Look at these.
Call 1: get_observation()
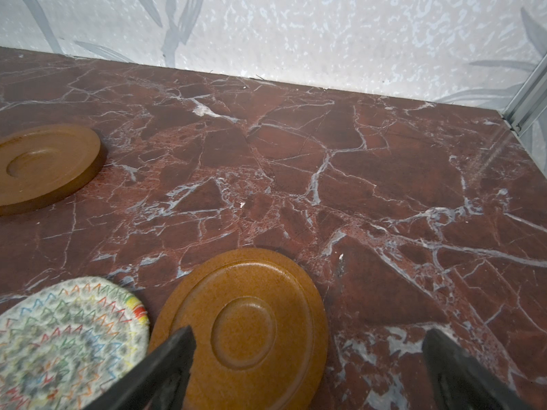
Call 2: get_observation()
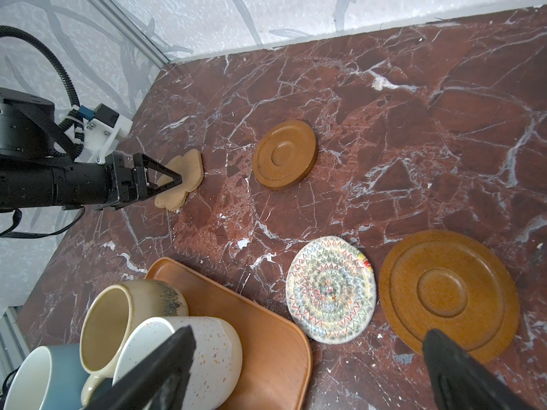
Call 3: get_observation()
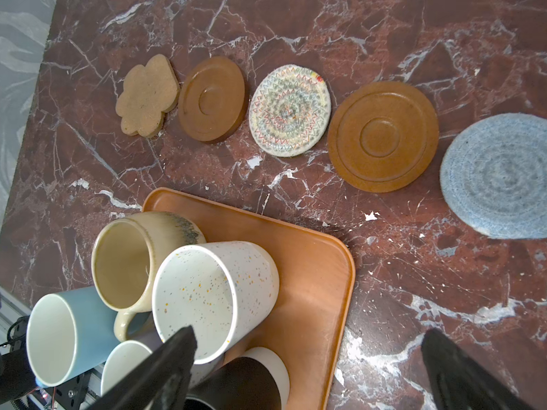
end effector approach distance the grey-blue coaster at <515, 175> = 5.1 inches
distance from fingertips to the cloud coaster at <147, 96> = 16.3 inches
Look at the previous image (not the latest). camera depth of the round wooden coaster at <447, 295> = 8.4 inches
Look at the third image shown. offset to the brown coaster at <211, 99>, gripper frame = left 4.9 inches, up 2.6 inches and forward 11.2 inches
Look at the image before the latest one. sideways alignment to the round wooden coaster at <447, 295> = right 5.2 inches
